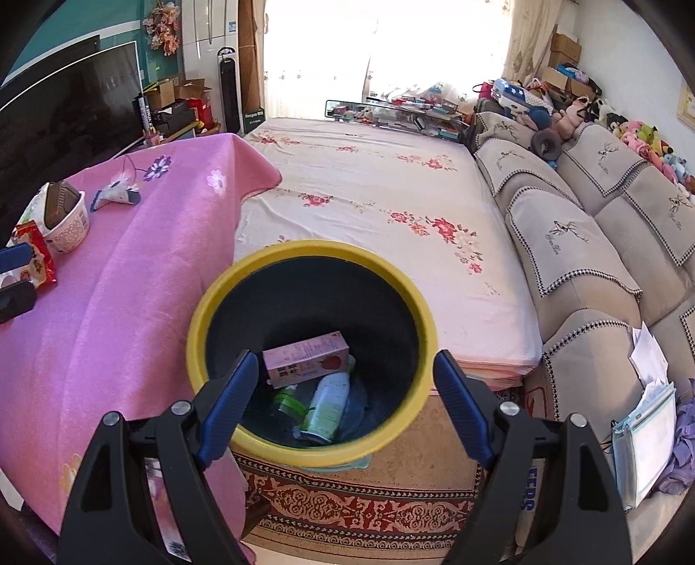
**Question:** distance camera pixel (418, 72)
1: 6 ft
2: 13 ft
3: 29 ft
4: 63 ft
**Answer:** 1

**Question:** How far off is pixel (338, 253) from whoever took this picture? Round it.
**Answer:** 1 ft

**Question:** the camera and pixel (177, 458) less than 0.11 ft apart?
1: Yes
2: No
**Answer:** 2

